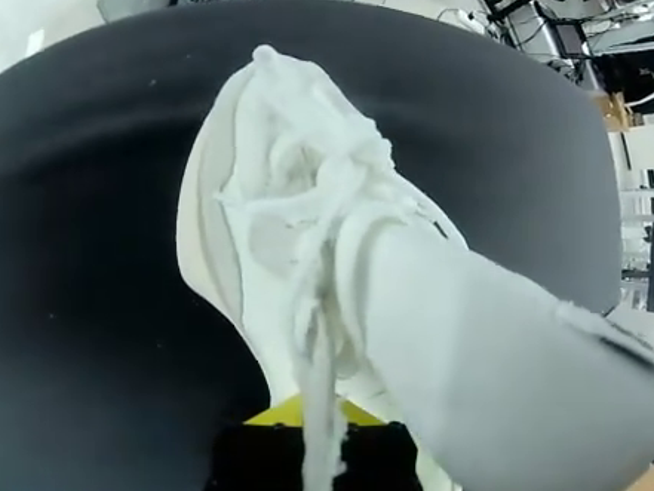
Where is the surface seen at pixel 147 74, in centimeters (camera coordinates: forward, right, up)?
(17.0, -12.3, 12.5)

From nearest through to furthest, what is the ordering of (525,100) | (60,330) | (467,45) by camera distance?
1. (60,330)
2. (467,45)
3. (525,100)

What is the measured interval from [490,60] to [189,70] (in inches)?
11.91

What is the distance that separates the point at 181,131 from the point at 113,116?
54mm

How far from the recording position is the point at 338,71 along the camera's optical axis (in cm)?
21.4

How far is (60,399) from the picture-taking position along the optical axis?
147 mm

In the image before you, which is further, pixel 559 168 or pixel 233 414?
pixel 559 168

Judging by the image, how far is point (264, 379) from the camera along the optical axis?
7.80 inches

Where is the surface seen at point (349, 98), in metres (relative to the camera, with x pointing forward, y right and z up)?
(0.216, 0.017, 0.110)

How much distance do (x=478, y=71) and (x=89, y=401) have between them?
453mm

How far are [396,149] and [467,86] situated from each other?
0.122 m

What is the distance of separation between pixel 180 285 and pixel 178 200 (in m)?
0.054

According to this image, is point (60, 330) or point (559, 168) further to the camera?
point (559, 168)

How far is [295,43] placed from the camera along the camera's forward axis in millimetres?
203

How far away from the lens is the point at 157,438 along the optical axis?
0.564ft

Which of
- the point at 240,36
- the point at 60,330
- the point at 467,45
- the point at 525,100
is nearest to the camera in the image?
the point at 60,330

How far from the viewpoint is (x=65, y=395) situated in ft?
0.489

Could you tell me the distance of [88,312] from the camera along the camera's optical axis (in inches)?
6.29

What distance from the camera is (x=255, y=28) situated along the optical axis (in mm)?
194

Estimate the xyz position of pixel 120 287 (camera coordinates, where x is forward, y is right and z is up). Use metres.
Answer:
(0.168, -0.132, -0.023)

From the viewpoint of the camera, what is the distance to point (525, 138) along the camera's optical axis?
283 millimetres

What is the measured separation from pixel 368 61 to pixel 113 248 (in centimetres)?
23.3

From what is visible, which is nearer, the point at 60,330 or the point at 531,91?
the point at 60,330
